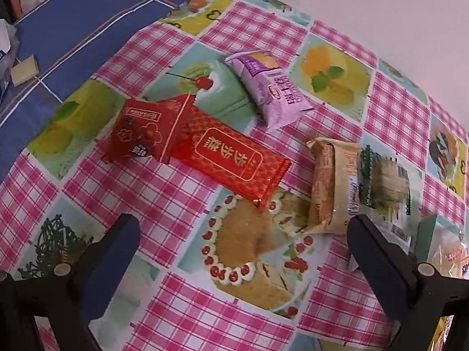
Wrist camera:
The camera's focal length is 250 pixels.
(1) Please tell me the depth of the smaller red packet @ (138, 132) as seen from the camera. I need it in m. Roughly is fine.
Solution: Roughly 0.19 m from the viewpoint.
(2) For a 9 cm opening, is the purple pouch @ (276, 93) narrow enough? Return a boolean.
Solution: true
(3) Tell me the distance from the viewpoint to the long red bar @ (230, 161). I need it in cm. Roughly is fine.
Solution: About 23 cm.
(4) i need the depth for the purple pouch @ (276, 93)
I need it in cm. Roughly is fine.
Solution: Its depth is about 25 cm.
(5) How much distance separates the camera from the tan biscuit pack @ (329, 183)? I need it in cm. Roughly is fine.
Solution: About 22 cm from the camera.
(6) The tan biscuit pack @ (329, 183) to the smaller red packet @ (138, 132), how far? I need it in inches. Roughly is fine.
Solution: Straight line: 7 in.
